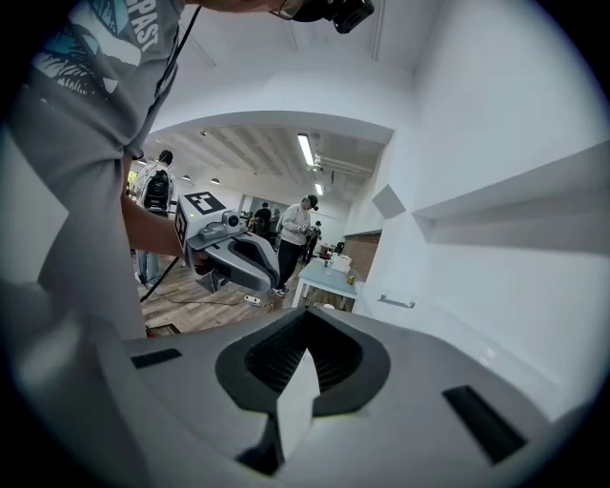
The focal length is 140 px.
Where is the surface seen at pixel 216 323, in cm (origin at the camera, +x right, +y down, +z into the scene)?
(-94.1, 86.9, 126.0)

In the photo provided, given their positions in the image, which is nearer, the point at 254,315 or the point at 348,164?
the point at 254,315

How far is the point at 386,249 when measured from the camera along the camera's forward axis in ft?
3.268

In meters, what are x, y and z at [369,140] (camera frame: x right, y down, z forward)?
(0.543, -0.870, 1.063)

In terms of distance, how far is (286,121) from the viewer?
111.7 cm

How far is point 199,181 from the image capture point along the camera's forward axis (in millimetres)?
4758

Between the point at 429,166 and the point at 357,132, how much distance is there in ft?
2.178

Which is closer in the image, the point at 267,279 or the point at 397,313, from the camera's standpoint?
the point at 267,279

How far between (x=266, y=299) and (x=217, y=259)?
2.135 m

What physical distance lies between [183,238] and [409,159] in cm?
116.4

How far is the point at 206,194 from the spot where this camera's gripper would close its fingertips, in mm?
238

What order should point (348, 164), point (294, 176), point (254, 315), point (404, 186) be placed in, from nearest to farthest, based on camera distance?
1. point (404, 186)
2. point (254, 315)
3. point (348, 164)
4. point (294, 176)

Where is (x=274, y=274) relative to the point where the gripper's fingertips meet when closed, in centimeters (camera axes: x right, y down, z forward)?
(-3.4, -0.9, 7.4)

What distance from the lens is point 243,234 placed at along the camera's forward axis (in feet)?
0.753

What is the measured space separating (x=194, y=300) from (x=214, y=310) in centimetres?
29.8

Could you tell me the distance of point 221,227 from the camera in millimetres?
200

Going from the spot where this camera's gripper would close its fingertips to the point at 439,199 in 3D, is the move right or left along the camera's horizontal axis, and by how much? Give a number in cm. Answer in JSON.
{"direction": "right", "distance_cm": 60.6}

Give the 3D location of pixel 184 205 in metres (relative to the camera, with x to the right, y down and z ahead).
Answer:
(-0.186, -0.054, 0.180)

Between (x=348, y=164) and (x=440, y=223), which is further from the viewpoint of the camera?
(x=348, y=164)

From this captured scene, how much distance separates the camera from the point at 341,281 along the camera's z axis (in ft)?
5.143

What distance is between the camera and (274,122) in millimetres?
1164

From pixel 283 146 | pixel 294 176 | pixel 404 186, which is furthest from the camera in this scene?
pixel 294 176

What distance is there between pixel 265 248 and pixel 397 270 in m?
0.870

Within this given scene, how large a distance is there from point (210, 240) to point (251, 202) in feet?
17.049

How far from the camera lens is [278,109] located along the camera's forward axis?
98.3 centimetres

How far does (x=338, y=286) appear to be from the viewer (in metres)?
1.403

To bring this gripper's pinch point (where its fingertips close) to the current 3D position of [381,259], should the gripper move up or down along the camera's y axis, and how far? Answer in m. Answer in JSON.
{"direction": "down", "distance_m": 0.092}
